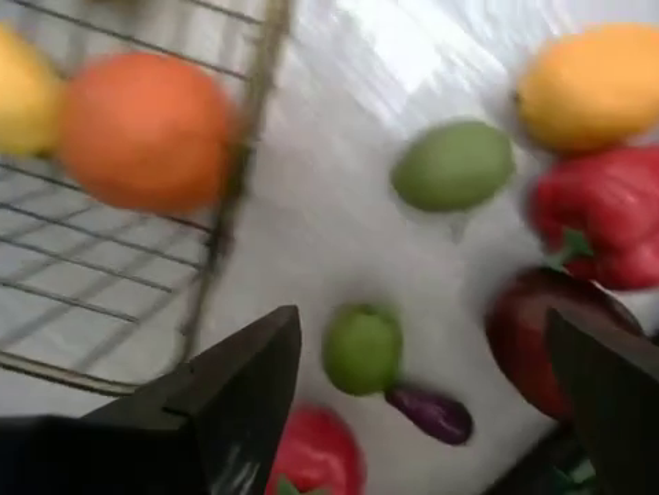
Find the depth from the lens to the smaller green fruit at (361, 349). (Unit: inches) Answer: It's about 8.7 in away.
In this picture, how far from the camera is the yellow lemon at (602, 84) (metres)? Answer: Looks like 0.193 m.
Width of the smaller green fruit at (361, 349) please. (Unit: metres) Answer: The smaller green fruit at (361, 349): about 0.040 m.
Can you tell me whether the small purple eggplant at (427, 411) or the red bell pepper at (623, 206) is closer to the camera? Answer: The red bell pepper is closer to the camera.
